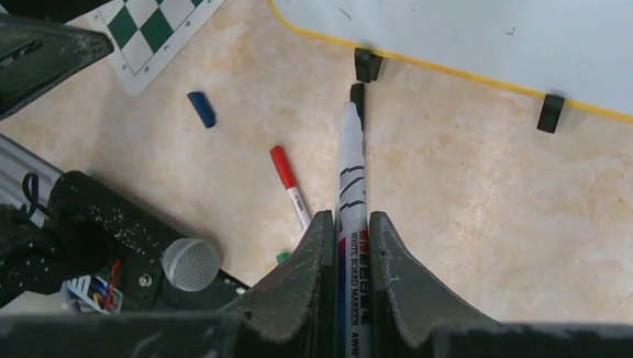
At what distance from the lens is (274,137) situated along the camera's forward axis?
0.465m

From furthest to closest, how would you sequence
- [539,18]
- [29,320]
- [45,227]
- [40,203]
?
[40,203]
[45,227]
[539,18]
[29,320]

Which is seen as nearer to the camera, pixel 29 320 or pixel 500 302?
pixel 29 320

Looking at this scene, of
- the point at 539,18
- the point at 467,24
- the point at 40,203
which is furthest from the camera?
the point at 40,203

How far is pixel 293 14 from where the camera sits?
1.328 feet

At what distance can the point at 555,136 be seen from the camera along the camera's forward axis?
339 millimetres

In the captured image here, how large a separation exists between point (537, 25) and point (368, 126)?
0.561ft

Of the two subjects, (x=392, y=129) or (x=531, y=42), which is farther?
(x=392, y=129)

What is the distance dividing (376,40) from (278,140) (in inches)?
5.67

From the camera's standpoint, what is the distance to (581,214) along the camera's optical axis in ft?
1.097

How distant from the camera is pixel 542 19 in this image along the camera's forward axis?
0.906 ft

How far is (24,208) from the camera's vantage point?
509mm

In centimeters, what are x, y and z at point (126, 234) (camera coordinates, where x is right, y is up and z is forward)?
(-19.7, -5.8, 52.6)

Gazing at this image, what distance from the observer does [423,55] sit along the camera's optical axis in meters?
0.354

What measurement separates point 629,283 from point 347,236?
0.308 metres

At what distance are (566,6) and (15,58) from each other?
31.5cm

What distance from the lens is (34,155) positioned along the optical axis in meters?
0.652

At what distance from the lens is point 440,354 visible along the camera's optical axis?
32 mm

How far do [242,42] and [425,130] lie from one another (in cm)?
20.8

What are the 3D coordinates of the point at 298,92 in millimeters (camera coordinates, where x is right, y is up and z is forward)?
(-16, 81, 448)

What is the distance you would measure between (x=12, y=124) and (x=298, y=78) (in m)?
0.445

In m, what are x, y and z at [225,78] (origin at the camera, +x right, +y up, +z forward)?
(-0.090, 0.102, 0.488)

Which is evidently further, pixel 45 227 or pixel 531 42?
pixel 45 227
